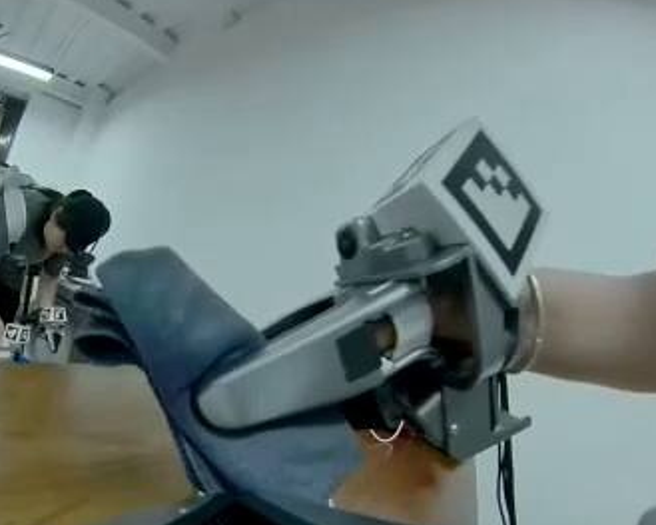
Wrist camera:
Check whether pixel <236, 104> lies at a greater depth than the cloth at pixel <180, 334>.
Answer:
Yep.
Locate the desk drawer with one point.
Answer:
Not in this picture.
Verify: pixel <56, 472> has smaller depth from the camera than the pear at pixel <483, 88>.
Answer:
Not in the image.
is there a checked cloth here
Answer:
Nope.
